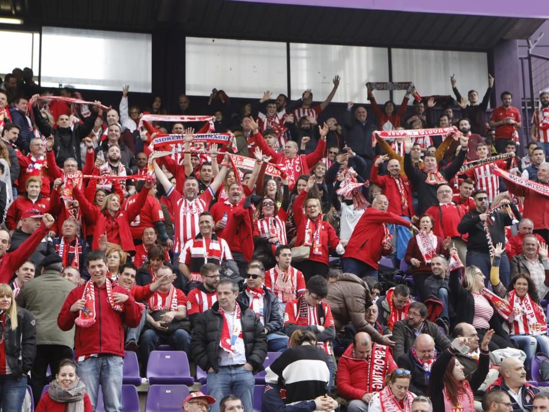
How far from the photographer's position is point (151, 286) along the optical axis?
9553mm

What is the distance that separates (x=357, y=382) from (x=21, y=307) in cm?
358

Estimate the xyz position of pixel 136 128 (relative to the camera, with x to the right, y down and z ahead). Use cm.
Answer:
(-277, -156, 1821)

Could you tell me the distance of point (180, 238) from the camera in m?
12.4

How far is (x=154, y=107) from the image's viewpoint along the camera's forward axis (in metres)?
18.8

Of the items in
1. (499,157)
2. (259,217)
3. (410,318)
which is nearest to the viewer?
(410,318)

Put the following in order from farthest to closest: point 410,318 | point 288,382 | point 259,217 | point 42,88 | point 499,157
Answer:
point 42,88 > point 499,157 > point 259,217 > point 410,318 > point 288,382

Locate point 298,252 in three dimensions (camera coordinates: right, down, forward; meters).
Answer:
(0.32, 0.63, 12.27)

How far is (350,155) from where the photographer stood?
14.9 meters

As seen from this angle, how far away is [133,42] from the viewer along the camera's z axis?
21381 mm

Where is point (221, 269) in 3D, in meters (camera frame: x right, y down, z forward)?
(-0.63, 0.75, 10.82)

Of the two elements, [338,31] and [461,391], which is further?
[338,31]

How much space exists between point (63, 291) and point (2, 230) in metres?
1.13

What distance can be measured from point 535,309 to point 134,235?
17.9ft

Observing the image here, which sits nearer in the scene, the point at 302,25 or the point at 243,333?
the point at 243,333

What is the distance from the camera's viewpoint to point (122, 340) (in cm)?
897

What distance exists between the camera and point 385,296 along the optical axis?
11.6 metres

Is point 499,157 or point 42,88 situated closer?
point 499,157

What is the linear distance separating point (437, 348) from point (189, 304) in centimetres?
291

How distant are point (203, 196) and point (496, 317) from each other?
4450mm

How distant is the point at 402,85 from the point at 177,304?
40.0 feet

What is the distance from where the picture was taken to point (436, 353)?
33.8ft

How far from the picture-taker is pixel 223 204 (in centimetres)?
1281
